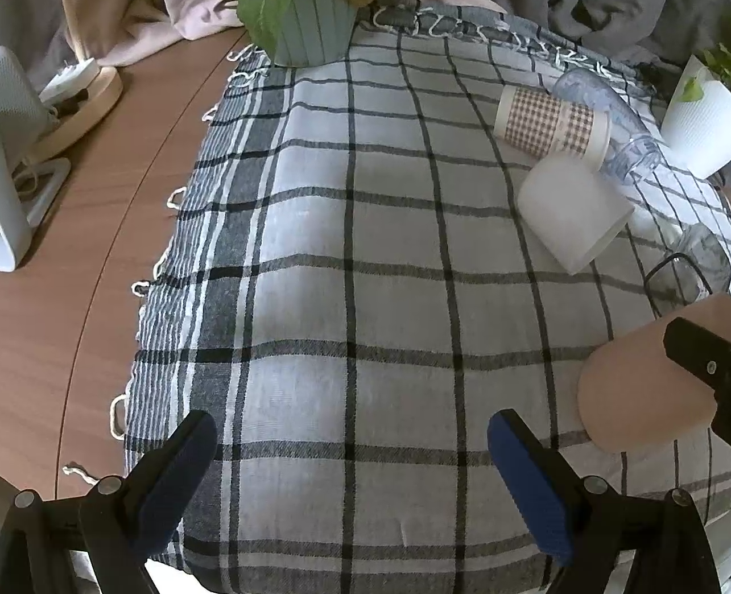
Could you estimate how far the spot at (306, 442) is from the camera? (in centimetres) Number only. 16.6
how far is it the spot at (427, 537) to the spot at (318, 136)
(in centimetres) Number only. 28.5
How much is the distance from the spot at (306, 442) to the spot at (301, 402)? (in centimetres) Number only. 2.1
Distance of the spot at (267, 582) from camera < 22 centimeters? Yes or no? yes
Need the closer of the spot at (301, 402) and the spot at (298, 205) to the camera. spot at (301, 402)
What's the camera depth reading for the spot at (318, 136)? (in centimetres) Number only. 25.9
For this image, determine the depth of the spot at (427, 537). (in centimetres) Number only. 14.7
